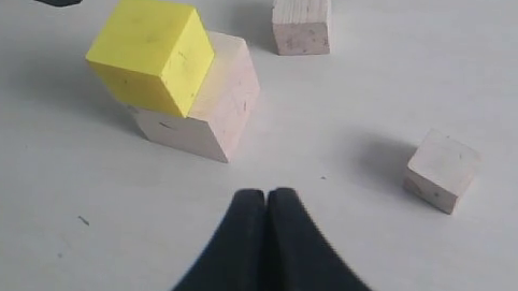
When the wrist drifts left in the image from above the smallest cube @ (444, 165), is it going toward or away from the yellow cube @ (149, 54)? toward
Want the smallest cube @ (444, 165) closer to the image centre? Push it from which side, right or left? right
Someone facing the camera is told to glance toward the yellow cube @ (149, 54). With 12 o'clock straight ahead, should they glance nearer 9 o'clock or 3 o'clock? 3 o'clock
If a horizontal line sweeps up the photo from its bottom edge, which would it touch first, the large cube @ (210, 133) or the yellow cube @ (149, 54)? the large cube
